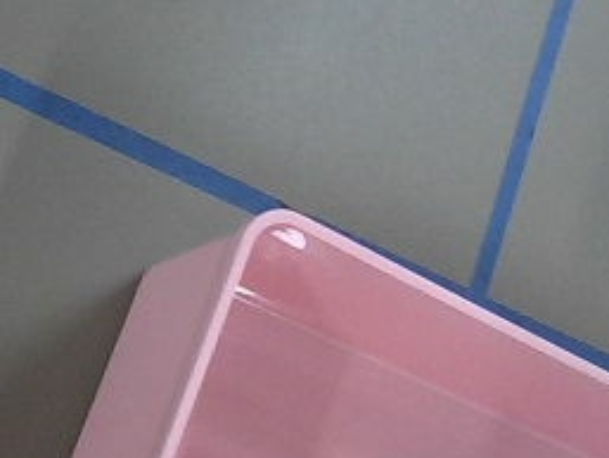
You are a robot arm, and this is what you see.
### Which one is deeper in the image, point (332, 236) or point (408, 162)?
point (408, 162)

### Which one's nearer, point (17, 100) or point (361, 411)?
point (17, 100)

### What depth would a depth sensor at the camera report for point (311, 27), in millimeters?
approximately 463 millimeters

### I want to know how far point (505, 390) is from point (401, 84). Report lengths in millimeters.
approximately 137 millimeters

